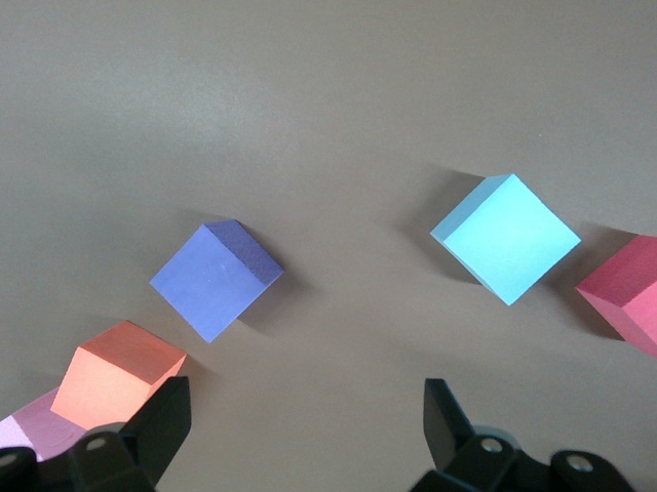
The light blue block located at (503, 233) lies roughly 16.0cm from the fingertips.
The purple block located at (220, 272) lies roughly 13.4cm from the fingertips.
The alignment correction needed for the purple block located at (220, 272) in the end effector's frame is 6.6cm to the left and 3.8cm up.
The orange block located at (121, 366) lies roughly 19.2cm from the fingertips.
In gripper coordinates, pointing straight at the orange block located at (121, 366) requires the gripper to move down.
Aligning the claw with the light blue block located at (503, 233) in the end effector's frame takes 11.7cm to the right and 6.5cm up.
